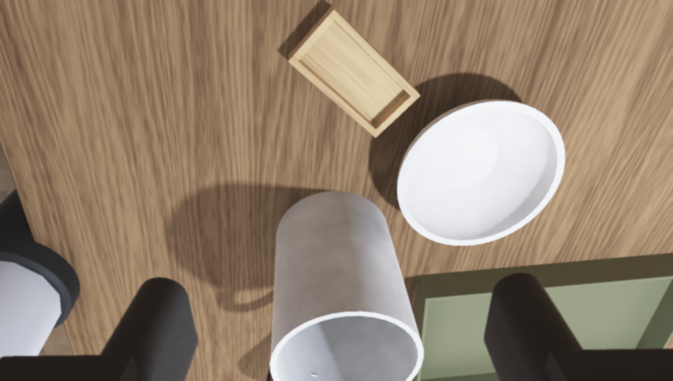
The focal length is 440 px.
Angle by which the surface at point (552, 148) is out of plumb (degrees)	14
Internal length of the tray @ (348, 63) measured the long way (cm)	6.6
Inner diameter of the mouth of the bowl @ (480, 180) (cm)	10.2
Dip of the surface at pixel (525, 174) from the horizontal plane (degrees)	41
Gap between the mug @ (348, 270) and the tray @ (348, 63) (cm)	5.2
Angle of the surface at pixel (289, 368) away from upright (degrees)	0
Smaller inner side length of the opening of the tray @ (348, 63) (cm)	3.1
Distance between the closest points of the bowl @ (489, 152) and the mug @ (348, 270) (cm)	1.8
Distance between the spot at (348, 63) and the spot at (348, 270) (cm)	12.4
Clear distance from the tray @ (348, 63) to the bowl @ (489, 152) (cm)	1.7
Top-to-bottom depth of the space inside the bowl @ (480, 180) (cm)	2.9
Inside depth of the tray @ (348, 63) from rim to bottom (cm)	0.8
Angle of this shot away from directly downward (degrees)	34
